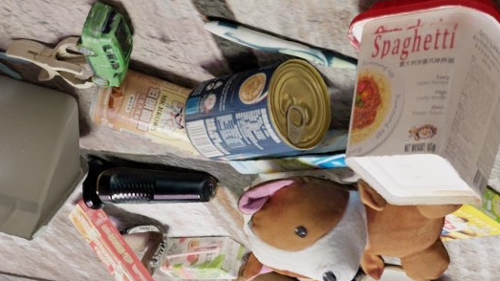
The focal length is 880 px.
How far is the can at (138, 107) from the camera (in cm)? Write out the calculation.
Opposite edges: (91, 117), (198, 152)
Actual span: about 10.5 cm
Span in pixels = sqrt((198 - 91)^2 + (152 - 117)^2) = 113 px
Distance from the camera = focal length * actual span / span in pixels = 880 * 10.5 / 113 = 81.8 cm
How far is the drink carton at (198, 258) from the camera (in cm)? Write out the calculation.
Opposite edges: (163, 255), (244, 255)
Actual span: about 11.7 cm
Span in pixels = 244 - 163 = 81 px
Distance from the camera = focal length * actual span / span in pixels = 880 * 11.7 / 81 = 127.1 cm
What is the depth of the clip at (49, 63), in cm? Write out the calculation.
Opposite edges: (6, 49), (95, 85)
Actual span: about 8.9 cm
Span in pixels = sqrt((95 - 6)^2 + (85 - 49)^2) = 96 px
Distance from the camera = focal length * actual span / span in pixels = 880 * 8.9 / 96 = 81.6 cm
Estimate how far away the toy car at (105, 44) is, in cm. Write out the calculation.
Opposite edges: (104, 2), (104, 86)
Actual span: about 7.2 cm
Span in pixels = 86 - 2 = 84 px
Distance from the camera = focal length * actual span / span in pixels = 880 * 7.2 / 84 = 75.4 cm
